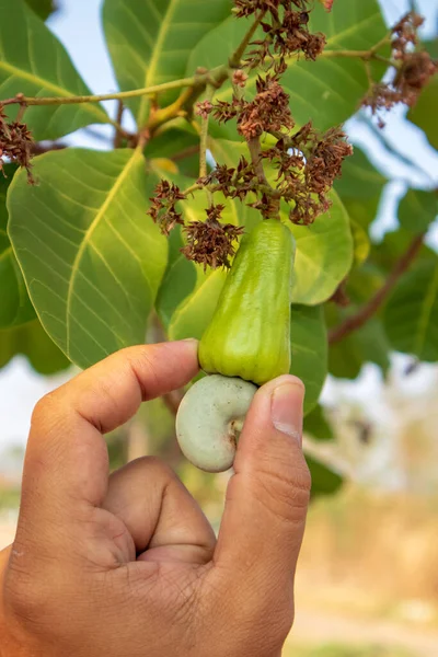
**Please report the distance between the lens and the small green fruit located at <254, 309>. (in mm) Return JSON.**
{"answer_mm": 378}

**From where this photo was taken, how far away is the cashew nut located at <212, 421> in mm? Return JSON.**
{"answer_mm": 376}

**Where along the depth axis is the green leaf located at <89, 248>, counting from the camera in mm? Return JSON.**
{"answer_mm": 422}

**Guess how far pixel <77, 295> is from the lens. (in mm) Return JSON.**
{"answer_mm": 411}

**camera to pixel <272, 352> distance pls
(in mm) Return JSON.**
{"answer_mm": 376}

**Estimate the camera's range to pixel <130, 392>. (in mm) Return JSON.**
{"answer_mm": 403}

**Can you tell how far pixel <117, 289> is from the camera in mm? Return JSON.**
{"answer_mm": 429}

